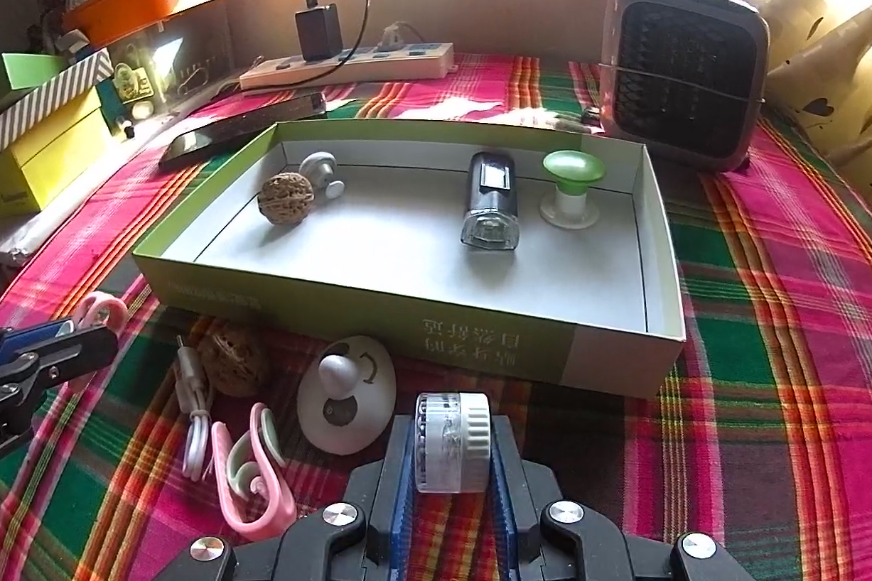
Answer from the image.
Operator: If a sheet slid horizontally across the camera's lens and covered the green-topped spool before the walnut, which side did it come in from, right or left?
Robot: right
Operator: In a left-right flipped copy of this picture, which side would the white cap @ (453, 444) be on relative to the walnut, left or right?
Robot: left
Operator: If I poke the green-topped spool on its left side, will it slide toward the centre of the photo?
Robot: no
